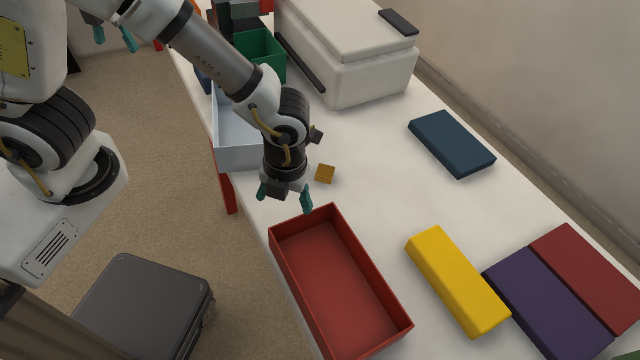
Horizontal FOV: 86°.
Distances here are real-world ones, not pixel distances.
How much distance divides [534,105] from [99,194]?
7.395ft

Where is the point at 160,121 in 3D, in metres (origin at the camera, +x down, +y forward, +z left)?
(-0.365, 2.149, 0.994)

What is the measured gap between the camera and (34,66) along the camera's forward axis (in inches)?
14.47

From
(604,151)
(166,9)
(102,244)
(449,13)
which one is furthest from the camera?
(449,13)

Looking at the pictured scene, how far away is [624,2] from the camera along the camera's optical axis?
1.529 metres

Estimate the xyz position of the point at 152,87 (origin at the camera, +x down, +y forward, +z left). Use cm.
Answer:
(-62.8, 234.0, 113.7)

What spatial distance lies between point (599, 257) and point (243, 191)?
96.8 centimetres

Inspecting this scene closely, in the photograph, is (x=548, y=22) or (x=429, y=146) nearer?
(x=429, y=146)

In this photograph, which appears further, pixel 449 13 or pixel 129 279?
pixel 449 13

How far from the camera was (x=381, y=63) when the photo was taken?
1143 mm

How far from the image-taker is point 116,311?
121.3 centimetres

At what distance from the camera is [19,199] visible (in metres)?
0.527

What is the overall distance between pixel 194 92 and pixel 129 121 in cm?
116.3

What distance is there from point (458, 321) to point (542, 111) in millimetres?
1727

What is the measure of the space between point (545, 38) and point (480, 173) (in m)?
1.283

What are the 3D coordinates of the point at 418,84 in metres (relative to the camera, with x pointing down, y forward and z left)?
(-0.379, 1.369, -0.391)

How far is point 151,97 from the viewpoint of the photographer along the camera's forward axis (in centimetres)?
227.7

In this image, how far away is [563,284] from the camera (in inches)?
33.89

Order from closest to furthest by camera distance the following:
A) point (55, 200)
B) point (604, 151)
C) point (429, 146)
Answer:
point (55, 200) → point (429, 146) → point (604, 151)

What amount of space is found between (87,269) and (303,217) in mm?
1252

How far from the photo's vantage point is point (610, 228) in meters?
1.870

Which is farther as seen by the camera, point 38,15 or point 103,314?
point 103,314

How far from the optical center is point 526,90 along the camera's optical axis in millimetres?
2056
